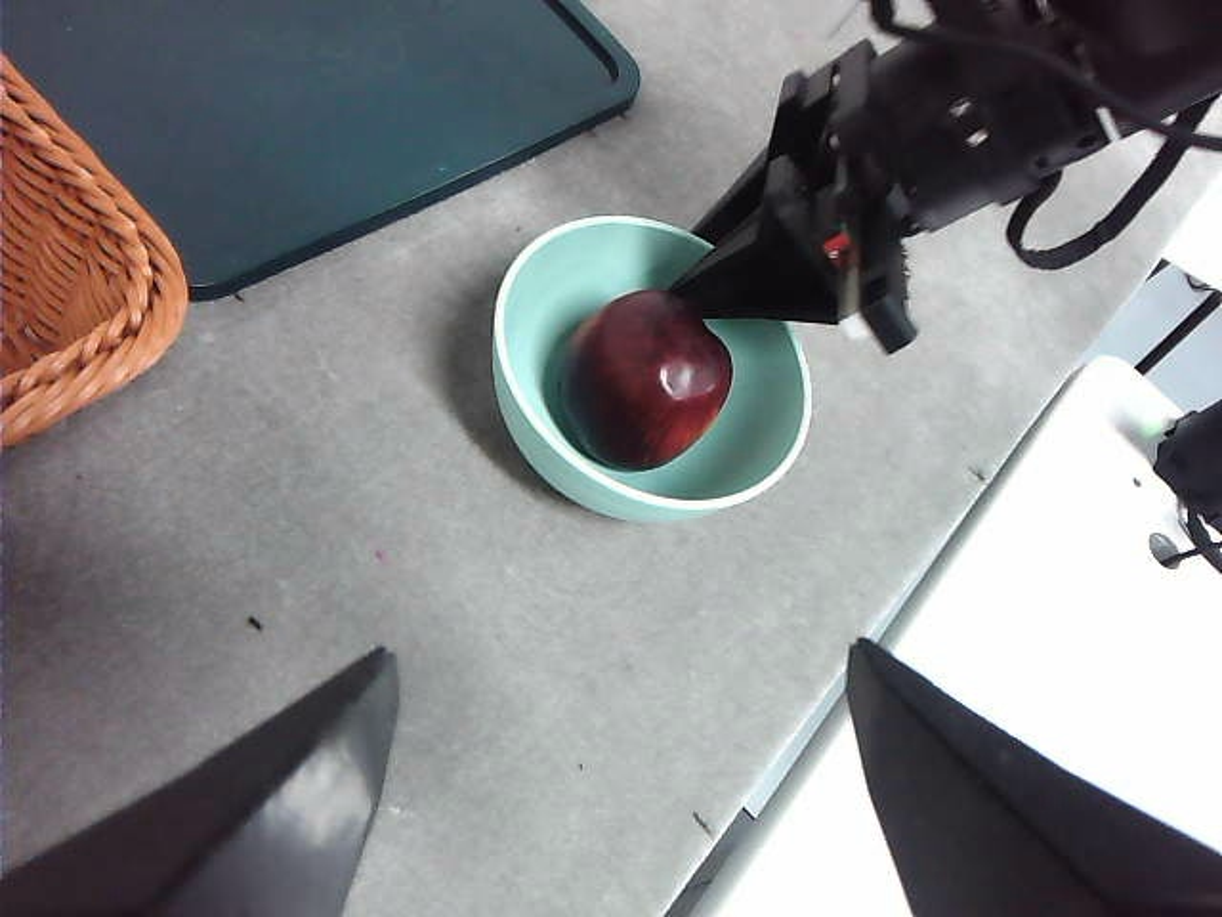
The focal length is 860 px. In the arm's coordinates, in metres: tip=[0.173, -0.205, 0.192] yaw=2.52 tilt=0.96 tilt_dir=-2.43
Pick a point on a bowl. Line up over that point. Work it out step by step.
Bowl: at (587, 262)
Going straight down, the gripper lands at: (450, 848)
Error right in the image: about 0.025 m
Error up in the image: about 0.207 m
Image right, in the arm's axes = (cos(yaw), sin(yaw)) = (cos(2.52), sin(2.52)) = (-0.813, 0.582)
Image up, in the arm's axes = (-sin(yaw), cos(yaw)) = (-0.582, -0.813)
Move = error right * image right + error up * image up = 0.025 * (-0.813, 0.582) + 0.207 * (-0.582, -0.813) = (-0.141, -0.154) m
New position = tip + move = (0.173, -0.205) + (-0.141, -0.154) = (0.032, -0.359) m
Distance to move = sqrt((-0.141)^2 + (-0.154)^2) = 0.209 m
Lined up to begin with (within 0.02 m)? 0.209 >= 0.02, so no
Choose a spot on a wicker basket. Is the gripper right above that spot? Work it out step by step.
Wicker basket: at (90, 272)
Going straight down, the gripper lands at: (450, 848)
Error right in the image: about -0.127 m
Error up in the image: about 0.139 m
Image right, in the arm's axes = (cos(yaw), sin(yaw)) = (cos(2.52), sin(2.52)) = (-0.813, 0.582)
Image up, in the arm's axes = (-sin(yaw), cos(yaw)) = (-0.582, -0.813)
Move = error right * image right + error up * image up = -0.127 * (-0.813, 0.582) + 0.139 * (-0.582, -0.813) = (0.022, -0.187) m
New position = tip + move = (0.173, -0.205) + (0.022, -0.187) = (0.195, -0.392) m
Distance to move = sqrt(0.022^2 + (-0.187)^2) = 0.188 m
Lined up (within 0.02 m)? 0.188 >= 0.02, so no
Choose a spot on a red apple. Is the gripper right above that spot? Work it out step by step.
Red apple: at (646, 371)
Going straight down, the gripper lands at: (450, 848)
Error right in the image: about 0.044 m
Error up in the image: about 0.148 m
Image right, in the arm's axes = (cos(yaw), sin(yaw)) = (cos(2.52), sin(2.52)) = (-0.813, 0.582)
Image up, in the arm's axes = (-sin(yaw), cos(yaw)) = (-0.582, -0.813)
Move = error right * image right + error up * image up = 0.044 * (-0.813, 0.582) + 0.148 * (-0.582, -0.813) = (-0.122, -0.095) m
New position = tip + move = (0.173, -0.205) + (-0.122, -0.095) = (0.051, -0.300) m
Distance to move = sqrt((-0.122)^2 + (-0.095)^2) = 0.155 m
Lined up (within 0.02 m)? 0.155 >= 0.02, so no
